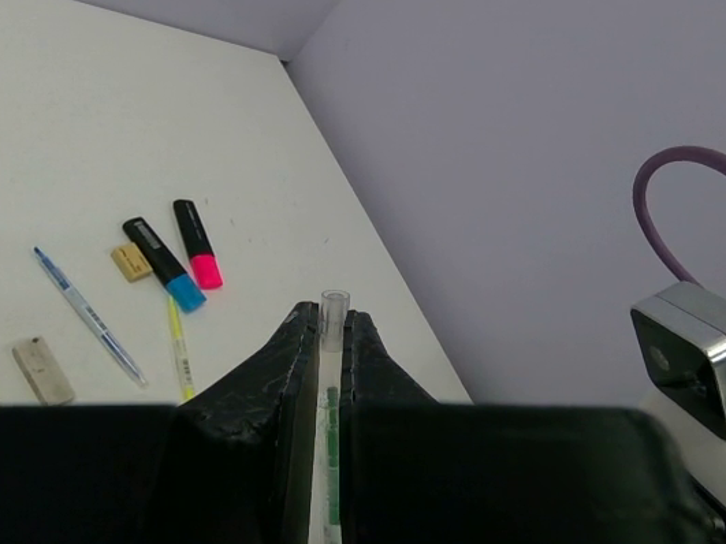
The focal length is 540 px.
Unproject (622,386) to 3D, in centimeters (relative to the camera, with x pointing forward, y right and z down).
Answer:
(68.5, 33.0, 14.5)

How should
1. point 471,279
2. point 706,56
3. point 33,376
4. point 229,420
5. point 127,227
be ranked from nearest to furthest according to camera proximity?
point 229,420
point 33,376
point 127,227
point 706,56
point 471,279

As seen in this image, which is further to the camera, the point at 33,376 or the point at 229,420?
the point at 33,376

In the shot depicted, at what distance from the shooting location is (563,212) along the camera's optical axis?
2.293 ft

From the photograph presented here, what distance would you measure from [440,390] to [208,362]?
343mm

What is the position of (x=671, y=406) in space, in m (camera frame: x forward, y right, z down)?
(0.202, 0.116, 0.050)

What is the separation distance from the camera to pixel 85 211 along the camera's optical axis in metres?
0.49

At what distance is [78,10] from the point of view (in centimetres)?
62.5

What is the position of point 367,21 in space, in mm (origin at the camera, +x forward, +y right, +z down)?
(831, 6, -393)

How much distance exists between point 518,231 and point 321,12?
0.48 meters

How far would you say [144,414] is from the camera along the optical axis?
3.4cm

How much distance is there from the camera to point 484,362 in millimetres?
792

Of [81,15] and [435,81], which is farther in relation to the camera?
[435,81]

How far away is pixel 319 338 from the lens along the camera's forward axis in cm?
12.5

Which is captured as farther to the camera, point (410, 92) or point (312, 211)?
point (410, 92)

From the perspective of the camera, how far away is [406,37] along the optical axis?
796 mm

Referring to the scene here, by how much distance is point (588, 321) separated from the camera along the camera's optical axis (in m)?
0.70

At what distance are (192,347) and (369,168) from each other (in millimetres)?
471

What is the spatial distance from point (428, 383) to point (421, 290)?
171mm

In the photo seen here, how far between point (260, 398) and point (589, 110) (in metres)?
0.69

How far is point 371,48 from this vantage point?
0.83 metres

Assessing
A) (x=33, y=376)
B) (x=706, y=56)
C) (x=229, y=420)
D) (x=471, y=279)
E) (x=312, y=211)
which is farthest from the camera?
(x=471, y=279)

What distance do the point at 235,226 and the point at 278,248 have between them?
0.06 metres
